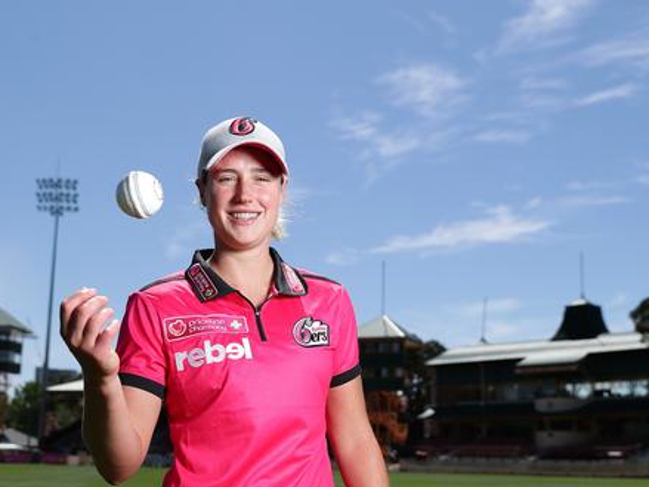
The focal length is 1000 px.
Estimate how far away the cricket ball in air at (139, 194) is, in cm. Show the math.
Edges: (139, 169), (139, 219)
Real size ≈ 14.6 cm
Size in the image = 219 - 169 = 50 px
Distance = focal length · real size / size in the image = 1000 · 14.6 / 50 = 292.0 cm
